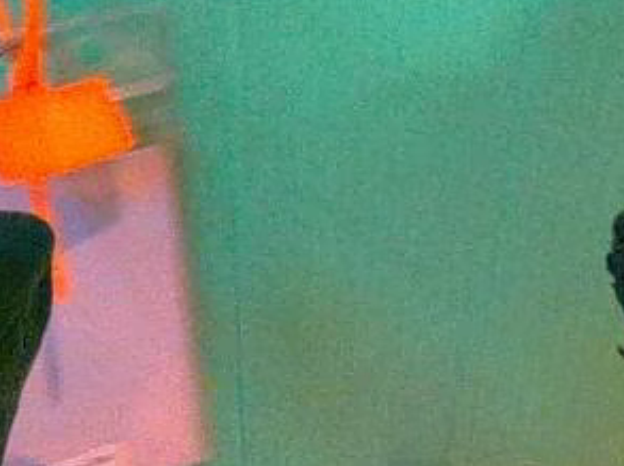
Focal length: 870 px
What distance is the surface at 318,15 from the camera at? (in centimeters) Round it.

15

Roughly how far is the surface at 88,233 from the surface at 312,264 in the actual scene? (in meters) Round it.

0.05

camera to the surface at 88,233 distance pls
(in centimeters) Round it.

18

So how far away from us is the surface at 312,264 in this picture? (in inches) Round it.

7

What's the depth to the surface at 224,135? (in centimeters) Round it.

16

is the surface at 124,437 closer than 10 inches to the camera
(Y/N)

Y

